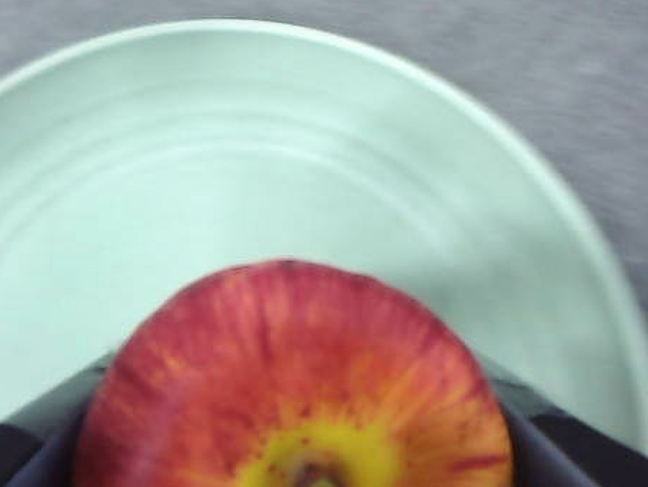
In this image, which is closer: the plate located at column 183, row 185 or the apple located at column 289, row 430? apple
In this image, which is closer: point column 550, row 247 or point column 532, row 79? point column 550, row 247
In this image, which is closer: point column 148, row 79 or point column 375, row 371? point column 375, row 371
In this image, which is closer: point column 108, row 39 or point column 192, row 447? point column 192, row 447
